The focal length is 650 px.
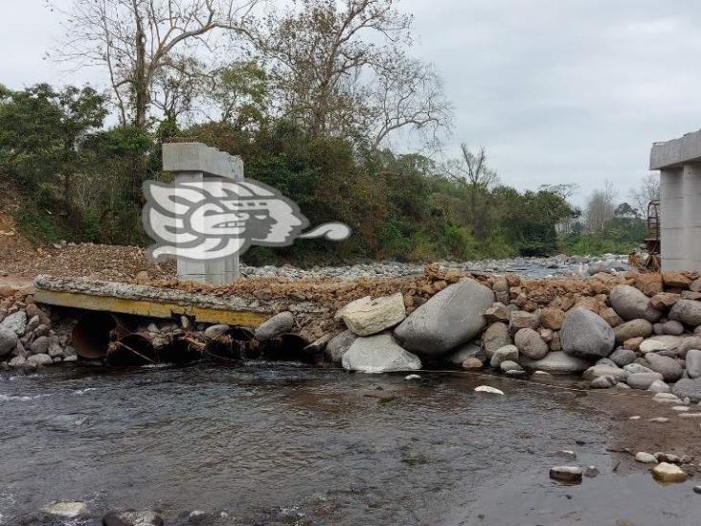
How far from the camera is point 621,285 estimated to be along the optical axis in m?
8.51

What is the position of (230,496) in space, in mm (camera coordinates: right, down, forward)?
(-809, 1574, 4355)

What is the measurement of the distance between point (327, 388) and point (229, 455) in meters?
2.44

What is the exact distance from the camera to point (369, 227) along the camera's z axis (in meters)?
24.4

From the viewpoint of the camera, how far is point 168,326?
991 centimetres

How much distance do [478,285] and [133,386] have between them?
467cm

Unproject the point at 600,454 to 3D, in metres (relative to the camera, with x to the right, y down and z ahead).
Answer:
(1.93, 1.47, 4.98)

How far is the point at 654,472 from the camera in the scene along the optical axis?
178 inches

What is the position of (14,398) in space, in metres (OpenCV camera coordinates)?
(-3.79, 1.52, 7.30)

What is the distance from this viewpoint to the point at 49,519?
158 inches

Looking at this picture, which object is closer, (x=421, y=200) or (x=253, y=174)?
(x=253, y=174)

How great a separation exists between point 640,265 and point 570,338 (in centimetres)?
877

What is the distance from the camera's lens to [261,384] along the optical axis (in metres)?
7.84

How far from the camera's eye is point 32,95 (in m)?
16.7

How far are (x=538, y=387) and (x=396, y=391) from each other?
1585mm

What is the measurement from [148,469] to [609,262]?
20520 millimetres

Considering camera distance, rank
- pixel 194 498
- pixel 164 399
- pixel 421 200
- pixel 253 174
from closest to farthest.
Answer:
pixel 194 498 → pixel 164 399 → pixel 253 174 → pixel 421 200

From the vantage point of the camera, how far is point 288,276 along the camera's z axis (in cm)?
1666

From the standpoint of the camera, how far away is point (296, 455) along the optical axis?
17.0ft

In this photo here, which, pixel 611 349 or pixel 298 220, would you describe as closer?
pixel 611 349

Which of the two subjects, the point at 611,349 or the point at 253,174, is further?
the point at 253,174

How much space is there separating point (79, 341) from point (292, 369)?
362cm

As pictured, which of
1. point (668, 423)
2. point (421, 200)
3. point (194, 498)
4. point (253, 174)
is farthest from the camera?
point (421, 200)
